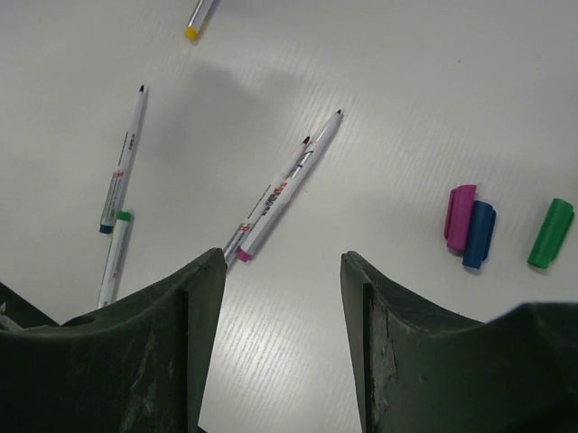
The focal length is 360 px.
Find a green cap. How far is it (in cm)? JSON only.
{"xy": [553, 234], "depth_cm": 20.7}
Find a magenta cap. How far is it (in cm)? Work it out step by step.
Location: (462, 196)
Opposite edges: (452, 248), (464, 185)
Size in the image = √((464 - 452)² + (248 - 185)²) = 64 px
Physical size ≈ 4.1 cm
Distance from the camera = focal length · physical size / size in the image = 360 · 4.1 / 64 = 23.1 cm
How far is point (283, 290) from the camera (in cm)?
25.7
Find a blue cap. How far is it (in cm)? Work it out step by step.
Location: (482, 221)
Opposite edges: (473, 267), (486, 203)
Size in the image = √((486 - 473)² + (267 - 203)²) = 65 px
Physical size ≈ 4.0 cm
Distance from the camera = focal length · physical size / size in the image = 360 · 4.0 / 65 = 22.2 cm
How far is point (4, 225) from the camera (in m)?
0.347
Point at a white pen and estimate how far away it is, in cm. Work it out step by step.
Location: (313, 151)
Opposite edges: (241, 259), (341, 110)
Size in the image = √((341 - 241)² + (259 - 110)²) = 179 px
Physical size ≈ 13.2 cm
Distance from the camera = focal length · physical size / size in the image = 360 · 13.2 / 179 = 26.5 cm
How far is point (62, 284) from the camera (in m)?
0.317
